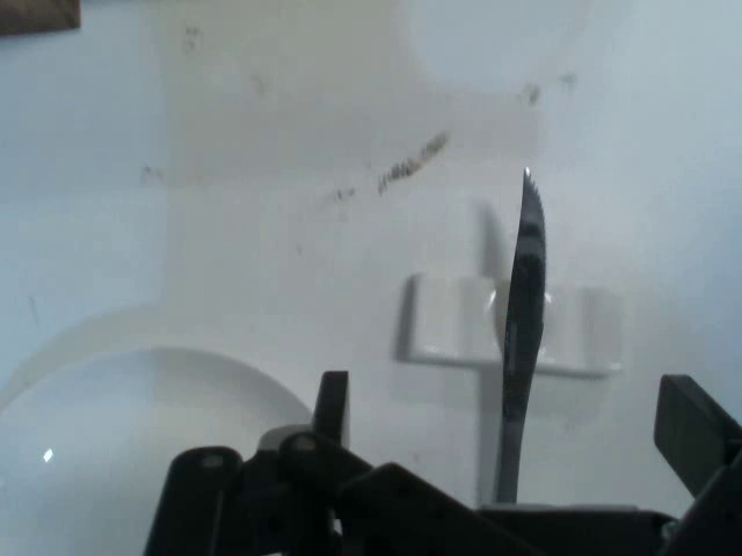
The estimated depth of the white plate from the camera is 323mm.
